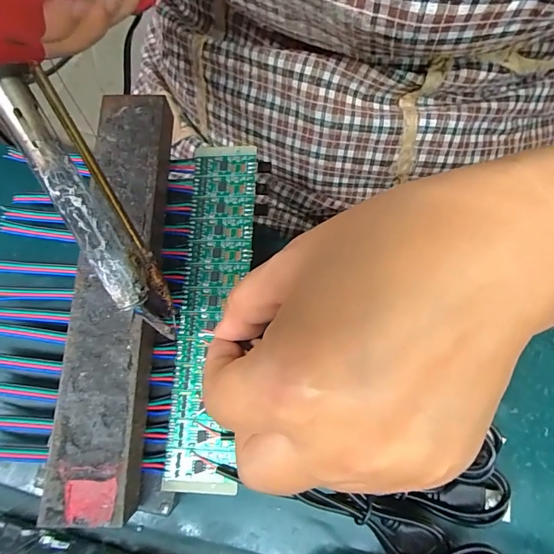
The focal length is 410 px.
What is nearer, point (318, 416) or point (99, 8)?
point (318, 416)

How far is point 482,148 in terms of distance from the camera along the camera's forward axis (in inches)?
10.09

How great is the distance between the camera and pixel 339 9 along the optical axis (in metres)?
0.17

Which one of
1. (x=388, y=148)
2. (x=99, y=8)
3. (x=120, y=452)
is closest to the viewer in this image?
(x=120, y=452)

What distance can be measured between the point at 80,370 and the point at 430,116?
0.23 meters

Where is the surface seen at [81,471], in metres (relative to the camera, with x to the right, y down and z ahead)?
(-0.075, 0.074, 0.155)

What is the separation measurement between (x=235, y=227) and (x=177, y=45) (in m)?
0.16

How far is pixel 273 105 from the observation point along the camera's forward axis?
25.9cm

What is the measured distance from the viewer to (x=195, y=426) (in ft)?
0.58

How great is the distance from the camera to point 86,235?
0.468 feet

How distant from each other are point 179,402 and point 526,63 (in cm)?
25.8

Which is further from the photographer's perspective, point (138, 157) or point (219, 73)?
point (219, 73)

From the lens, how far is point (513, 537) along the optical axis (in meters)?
0.19

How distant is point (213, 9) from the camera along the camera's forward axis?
0.858 feet

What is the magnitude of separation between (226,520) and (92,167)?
0.16m

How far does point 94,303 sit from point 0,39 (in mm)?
98

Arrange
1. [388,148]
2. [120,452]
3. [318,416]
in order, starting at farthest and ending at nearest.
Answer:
[388,148] → [120,452] → [318,416]

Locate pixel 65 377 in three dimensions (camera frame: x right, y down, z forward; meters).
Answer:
(-0.086, 0.041, 0.165)

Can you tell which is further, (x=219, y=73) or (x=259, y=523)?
(x=219, y=73)

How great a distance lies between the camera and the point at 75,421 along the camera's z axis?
0.523 ft

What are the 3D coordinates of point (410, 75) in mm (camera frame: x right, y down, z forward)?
(75, -113, 228)

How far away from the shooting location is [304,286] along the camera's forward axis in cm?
11.6

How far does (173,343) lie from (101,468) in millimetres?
57
